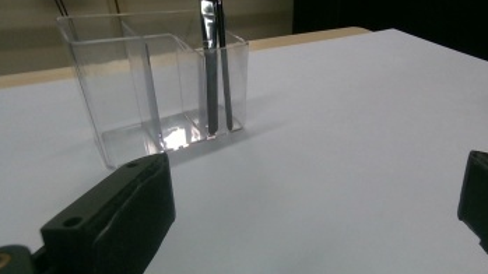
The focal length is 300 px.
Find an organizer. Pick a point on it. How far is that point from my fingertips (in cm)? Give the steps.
Where the fingertips would meet: pixel (311, 164), depth ≈ 11.4 cm
Organizer: pixel (137, 52), depth ≈ 20.3 cm
Forward = object depth − fingertip depth = 20.3 − 11.4 = 8.9 cm
Right of the fingertips ≈ -10.9 cm
Down from the fingertips ≈ -6.9 cm
Distance = √(forward² + right² + down²) = √(8.9² + (-10.9)² + (-6.9)²) = 15.7 cm
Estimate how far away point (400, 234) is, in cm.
21.7
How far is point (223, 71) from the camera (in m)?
0.252
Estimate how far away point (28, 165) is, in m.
0.233
